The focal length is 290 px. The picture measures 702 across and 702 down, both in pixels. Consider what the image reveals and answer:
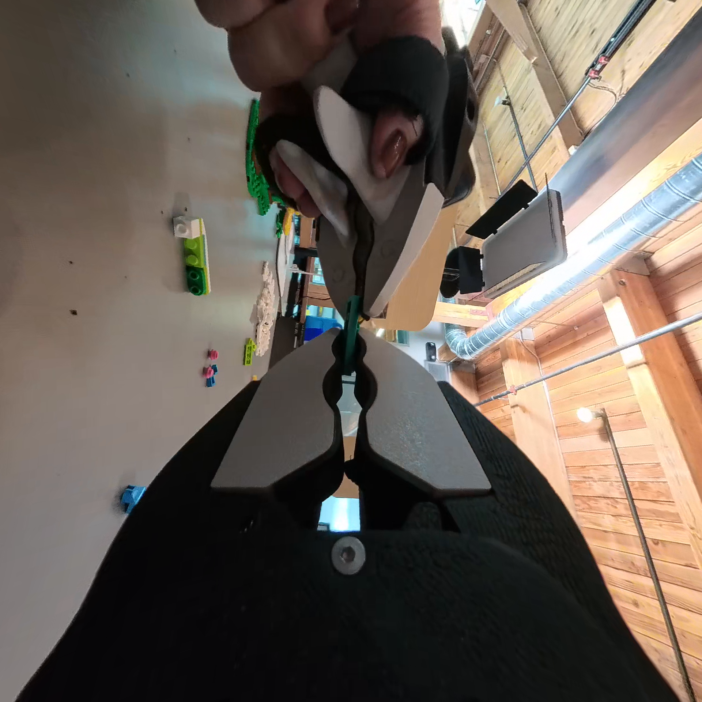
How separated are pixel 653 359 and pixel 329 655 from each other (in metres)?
2.90

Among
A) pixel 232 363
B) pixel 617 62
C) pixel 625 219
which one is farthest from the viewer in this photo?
pixel 617 62

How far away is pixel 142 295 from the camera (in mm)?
107

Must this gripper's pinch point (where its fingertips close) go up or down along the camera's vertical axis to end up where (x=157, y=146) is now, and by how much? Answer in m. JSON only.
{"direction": "up", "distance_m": 0.066}

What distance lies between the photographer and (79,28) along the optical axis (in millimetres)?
69

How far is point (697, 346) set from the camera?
2.06 meters

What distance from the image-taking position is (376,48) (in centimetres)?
10.1

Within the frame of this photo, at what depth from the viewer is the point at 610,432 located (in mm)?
2543

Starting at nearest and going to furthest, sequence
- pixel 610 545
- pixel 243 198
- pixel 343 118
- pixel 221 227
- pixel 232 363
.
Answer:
pixel 343 118 < pixel 221 227 < pixel 243 198 < pixel 232 363 < pixel 610 545

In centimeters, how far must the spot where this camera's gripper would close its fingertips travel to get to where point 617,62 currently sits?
461.6

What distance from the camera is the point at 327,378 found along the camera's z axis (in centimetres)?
9.7

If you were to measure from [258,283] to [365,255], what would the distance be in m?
0.24

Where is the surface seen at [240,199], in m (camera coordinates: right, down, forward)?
(-0.083, -0.114, 0.222)

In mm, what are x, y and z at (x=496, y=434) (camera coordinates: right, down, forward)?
(38, 22, 77)

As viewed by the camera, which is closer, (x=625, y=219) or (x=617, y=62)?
(x=625, y=219)

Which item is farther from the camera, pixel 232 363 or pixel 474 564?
pixel 232 363

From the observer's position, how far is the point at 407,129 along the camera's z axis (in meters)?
0.11

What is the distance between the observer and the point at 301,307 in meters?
2.13

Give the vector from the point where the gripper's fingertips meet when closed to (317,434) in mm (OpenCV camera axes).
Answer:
(-8, 30, -68)

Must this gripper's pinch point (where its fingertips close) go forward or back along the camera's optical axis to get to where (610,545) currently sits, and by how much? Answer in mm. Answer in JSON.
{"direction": "forward", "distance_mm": 2323}

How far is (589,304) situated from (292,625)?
3.69 meters

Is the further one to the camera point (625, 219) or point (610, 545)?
point (610, 545)

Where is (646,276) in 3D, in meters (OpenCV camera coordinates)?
(2.386, -0.600, 2.377)

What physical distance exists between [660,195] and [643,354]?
1022 mm

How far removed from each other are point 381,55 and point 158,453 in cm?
18.0

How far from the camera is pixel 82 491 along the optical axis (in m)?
0.09

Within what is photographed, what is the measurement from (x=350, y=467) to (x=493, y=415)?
4.05 meters
